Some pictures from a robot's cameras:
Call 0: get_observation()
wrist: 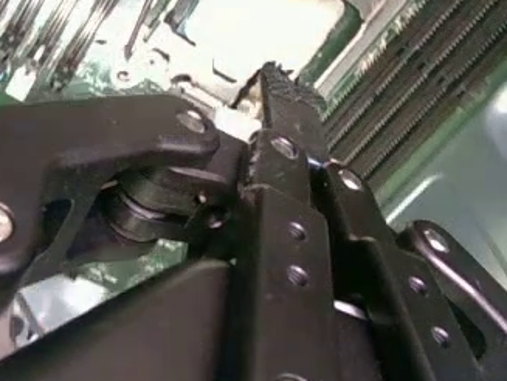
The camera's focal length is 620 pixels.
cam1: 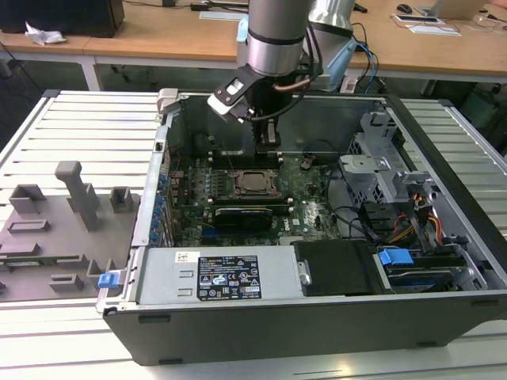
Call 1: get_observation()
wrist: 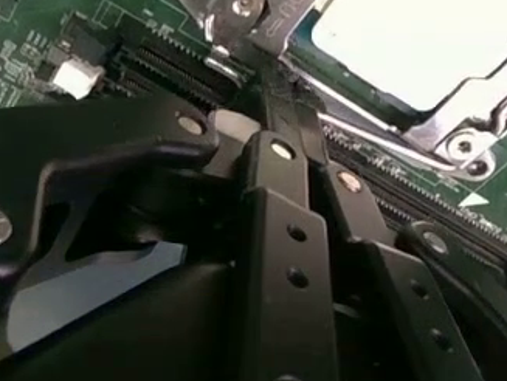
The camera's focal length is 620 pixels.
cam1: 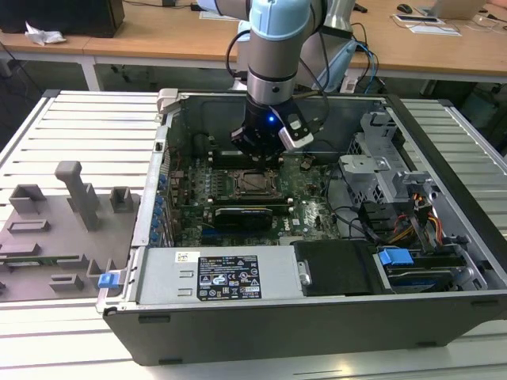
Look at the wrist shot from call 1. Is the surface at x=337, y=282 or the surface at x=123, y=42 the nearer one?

surface at x=337, y=282

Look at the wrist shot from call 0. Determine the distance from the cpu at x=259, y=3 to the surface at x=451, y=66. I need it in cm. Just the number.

7.6

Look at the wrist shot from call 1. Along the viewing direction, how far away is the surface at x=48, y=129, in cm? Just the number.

8.9

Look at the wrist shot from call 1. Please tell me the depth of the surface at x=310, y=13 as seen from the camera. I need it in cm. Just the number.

14.1

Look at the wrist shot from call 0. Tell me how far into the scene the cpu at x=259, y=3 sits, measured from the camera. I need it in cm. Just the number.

19.9

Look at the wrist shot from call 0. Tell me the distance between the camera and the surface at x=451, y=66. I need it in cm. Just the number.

22.4

